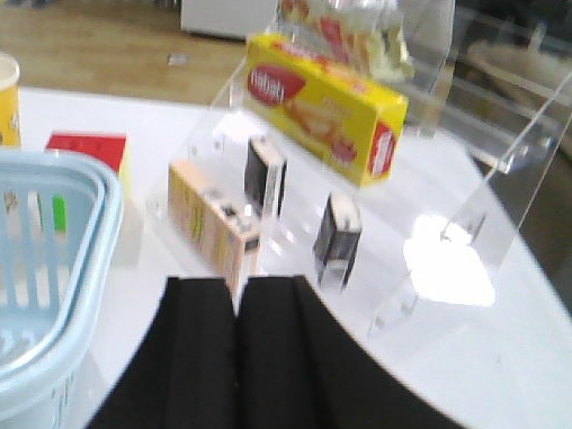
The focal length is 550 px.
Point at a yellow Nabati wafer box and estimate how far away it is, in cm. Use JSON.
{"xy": [348, 118], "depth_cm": 49.1}
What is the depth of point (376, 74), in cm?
51.7
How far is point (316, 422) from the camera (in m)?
0.076
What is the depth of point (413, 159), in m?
0.860
